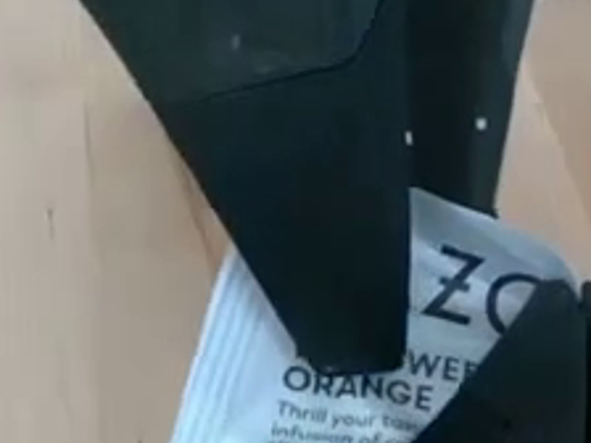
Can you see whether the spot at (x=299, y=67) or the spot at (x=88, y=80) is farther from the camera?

spot at (x=88, y=80)

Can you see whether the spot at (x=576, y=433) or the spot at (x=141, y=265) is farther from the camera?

spot at (x=141, y=265)

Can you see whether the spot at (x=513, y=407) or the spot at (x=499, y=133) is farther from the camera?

spot at (x=499, y=133)

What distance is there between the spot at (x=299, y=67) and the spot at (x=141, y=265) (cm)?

24.5

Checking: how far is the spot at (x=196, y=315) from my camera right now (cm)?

32.1

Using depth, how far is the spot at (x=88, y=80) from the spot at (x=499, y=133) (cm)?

28.6

